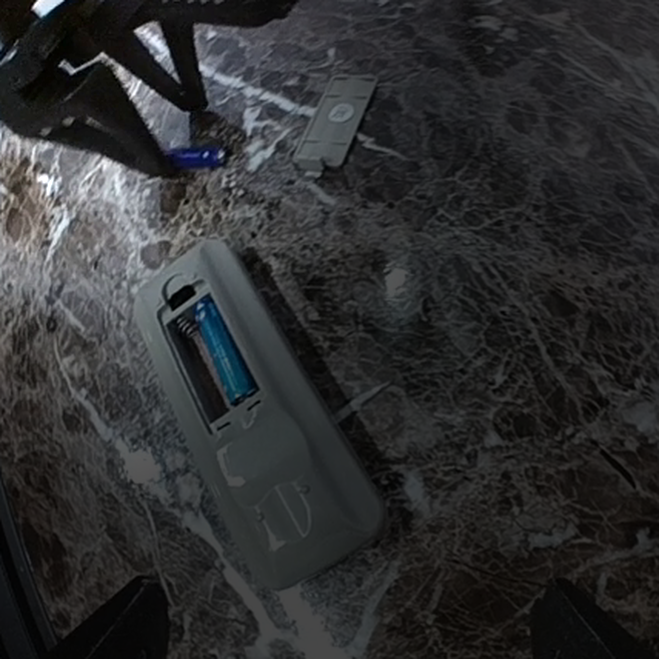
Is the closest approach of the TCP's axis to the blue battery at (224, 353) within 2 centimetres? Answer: No.
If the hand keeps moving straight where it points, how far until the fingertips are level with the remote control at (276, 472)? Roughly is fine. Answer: 6 centimetres from the fingertips.
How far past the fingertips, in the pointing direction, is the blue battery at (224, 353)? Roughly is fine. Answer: The blue battery at (224, 353) is 10 centimetres ahead.
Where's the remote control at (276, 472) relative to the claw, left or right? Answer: It's left for the remote control at (276, 472).
